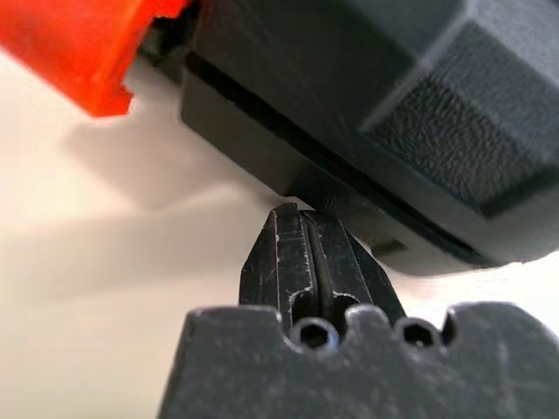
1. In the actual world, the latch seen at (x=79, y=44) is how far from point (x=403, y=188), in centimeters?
My estimate is 6.5 centimeters.
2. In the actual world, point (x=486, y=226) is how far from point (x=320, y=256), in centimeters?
My estimate is 3.2 centimeters.
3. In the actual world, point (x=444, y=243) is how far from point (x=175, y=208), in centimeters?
My estimate is 6.9 centimeters.
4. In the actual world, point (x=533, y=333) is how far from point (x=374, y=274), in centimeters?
My estimate is 2.5 centimeters.
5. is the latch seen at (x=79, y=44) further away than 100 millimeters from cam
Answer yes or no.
no
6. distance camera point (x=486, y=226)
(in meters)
Around 0.066 meters.
